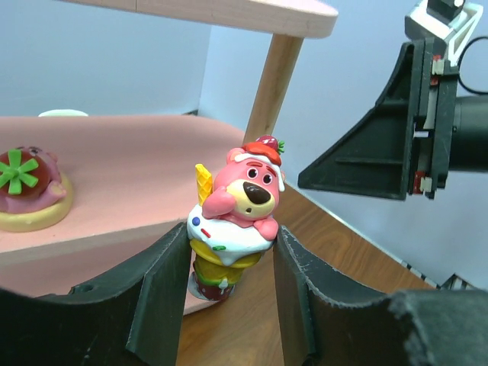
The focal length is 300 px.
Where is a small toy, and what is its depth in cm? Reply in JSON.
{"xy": [231, 225], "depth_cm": 12.2}
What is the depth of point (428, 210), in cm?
55.0
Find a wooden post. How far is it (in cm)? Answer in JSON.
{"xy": [285, 47], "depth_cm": 27.7}
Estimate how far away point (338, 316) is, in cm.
4.7
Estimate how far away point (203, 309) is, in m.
0.39
